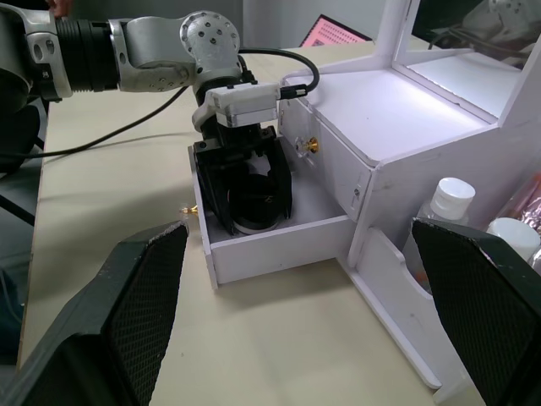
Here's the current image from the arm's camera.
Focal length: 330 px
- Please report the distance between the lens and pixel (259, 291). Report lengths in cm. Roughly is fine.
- 28 cm
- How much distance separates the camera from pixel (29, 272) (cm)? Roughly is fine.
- 28 cm
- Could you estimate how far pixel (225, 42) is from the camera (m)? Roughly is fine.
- 0.29 m
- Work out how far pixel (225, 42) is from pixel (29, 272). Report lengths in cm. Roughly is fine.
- 26 cm
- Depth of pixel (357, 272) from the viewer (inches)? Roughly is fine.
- 11 in
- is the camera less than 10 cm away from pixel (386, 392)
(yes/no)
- no
